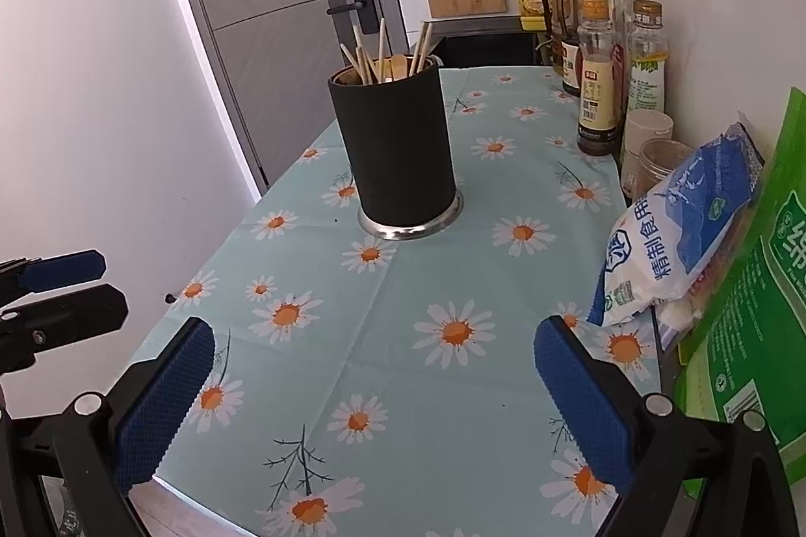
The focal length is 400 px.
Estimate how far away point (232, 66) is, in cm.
163.9
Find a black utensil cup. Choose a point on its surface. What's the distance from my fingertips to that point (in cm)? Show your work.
Where the fingertips would meet: pixel (376, 320), depth ≈ 12.9 cm
Black utensil cup: pixel (392, 125), depth ≈ 34.9 cm
Forward = object depth − fingertip depth = 34.9 − 12.9 = 22.0 cm
Right of the fingertips ≈ 1.7 cm
Down from the fingertips ≈ -11.2 cm
Distance = √(forward² + right² + down²) = √(22.0² + 1.7² + (-11.2)²) = 24.7 cm
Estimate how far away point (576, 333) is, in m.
0.268
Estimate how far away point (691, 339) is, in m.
0.209
